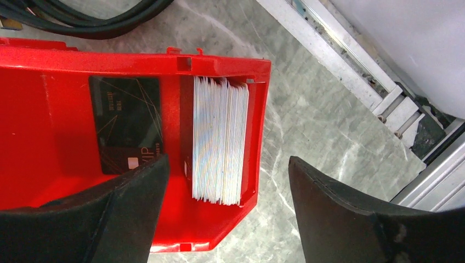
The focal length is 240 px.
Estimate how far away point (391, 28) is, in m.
0.203
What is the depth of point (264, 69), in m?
0.151
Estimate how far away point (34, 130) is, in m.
0.169
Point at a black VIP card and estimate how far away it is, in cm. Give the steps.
Position in the image: (125, 97)
Edge pixels: (95, 125), (160, 121)
Size in pixels = √((160 − 95)² + (125 − 121)²) = 65 px
True size ≈ 5.2 cm
Distance = focal length × true size ÷ size in pixels = 240 × 5.2 ÷ 65 = 19.2 cm
